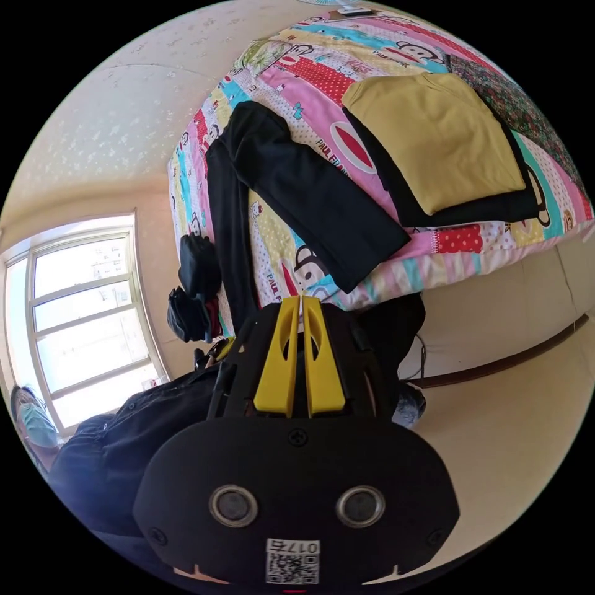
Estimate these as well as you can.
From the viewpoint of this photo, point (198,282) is 74.3 cm away.
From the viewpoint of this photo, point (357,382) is 6.6 cm away.
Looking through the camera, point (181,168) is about 88.3 cm away.
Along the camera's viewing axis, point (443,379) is 86.3 cm out.
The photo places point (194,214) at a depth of 83.4 cm.
